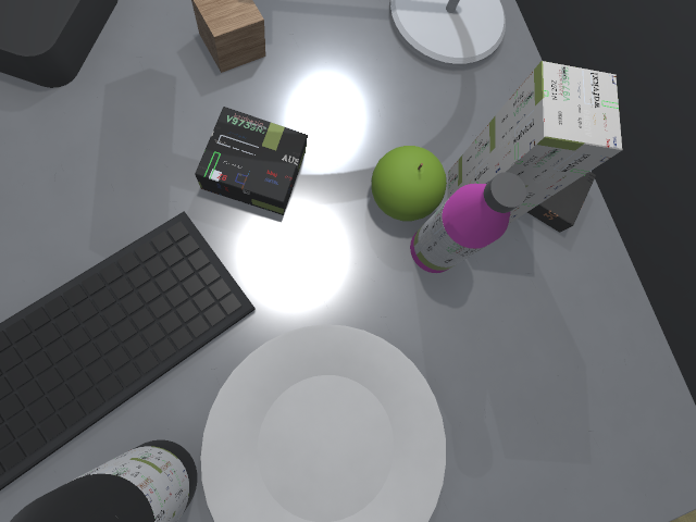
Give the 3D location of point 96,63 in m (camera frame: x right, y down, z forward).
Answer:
(-0.292, -0.229, 0.513)

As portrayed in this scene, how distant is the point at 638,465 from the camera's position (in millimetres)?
494

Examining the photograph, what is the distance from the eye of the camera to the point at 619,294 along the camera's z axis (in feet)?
1.779

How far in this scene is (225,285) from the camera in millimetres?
457

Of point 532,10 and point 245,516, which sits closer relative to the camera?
point 245,516

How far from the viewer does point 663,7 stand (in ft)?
1.835

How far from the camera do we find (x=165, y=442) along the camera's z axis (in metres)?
0.421

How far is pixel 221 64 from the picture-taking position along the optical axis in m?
0.522

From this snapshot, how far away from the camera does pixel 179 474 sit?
0.369m

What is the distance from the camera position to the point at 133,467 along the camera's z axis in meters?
0.314

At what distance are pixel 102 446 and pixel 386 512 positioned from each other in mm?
280

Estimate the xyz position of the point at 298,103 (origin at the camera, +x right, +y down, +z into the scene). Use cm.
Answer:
(-6.0, -19.1, 54.0)

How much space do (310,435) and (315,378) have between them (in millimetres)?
55

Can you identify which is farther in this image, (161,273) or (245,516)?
(161,273)

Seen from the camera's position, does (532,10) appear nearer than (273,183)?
No

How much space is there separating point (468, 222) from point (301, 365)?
22.0 cm

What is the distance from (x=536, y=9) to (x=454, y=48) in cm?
30.8
